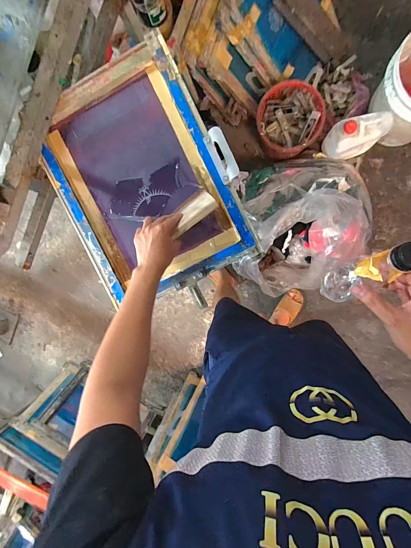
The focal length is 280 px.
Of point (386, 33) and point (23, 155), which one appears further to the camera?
point (386, 33)

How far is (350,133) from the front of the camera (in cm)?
98.2

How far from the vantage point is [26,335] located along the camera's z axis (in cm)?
151.9

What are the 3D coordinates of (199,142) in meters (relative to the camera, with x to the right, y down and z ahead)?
(-0.013, -0.305, 0.642)

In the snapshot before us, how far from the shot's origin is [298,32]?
1011 mm

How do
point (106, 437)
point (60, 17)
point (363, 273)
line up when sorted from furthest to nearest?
point (60, 17) > point (363, 273) > point (106, 437)

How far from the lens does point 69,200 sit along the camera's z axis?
677 mm

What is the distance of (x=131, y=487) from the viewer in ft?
0.829

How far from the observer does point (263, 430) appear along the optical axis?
0.887 feet

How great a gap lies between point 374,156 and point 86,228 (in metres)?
1.186

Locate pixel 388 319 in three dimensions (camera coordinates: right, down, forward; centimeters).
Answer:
(23.7, 5.9, 36.0)

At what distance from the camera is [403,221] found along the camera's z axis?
1222mm

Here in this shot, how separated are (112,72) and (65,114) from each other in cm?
14.6

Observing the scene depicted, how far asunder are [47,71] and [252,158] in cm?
88.2

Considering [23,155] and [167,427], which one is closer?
[23,155]

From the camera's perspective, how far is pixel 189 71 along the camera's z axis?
97.6 centimetres

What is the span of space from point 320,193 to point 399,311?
82.3 cm

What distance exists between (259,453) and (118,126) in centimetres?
71.4

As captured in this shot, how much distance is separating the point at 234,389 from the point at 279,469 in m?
0.136

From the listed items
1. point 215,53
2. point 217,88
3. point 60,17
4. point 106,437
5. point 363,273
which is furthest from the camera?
point 217,88

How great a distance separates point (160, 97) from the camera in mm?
653

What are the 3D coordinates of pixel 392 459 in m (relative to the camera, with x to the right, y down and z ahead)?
(0.154, 0.152, 0.228)
